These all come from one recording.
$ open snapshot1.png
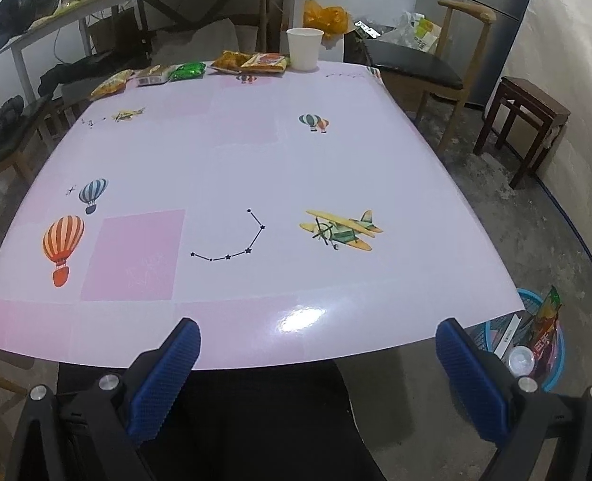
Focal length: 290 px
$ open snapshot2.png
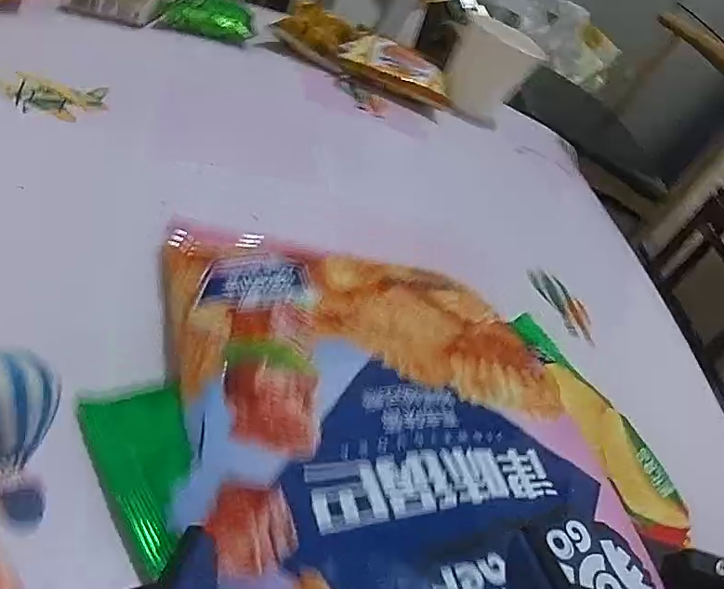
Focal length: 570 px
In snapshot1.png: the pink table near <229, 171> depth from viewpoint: 296 mm
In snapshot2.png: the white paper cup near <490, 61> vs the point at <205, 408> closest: the point at <205, 408>
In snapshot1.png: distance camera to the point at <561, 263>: 784 mm
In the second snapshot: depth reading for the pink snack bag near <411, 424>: 159 mm
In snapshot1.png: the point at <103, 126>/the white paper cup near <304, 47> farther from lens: the white paper cup near <304, 47>
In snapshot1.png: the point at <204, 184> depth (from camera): 282 mm
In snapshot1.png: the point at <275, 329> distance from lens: 193 mm
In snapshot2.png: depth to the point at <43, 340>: 170 mm
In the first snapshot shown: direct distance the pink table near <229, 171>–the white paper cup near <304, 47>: 347 mm
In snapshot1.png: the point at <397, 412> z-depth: 533 mm
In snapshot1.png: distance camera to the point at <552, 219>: 931 mm
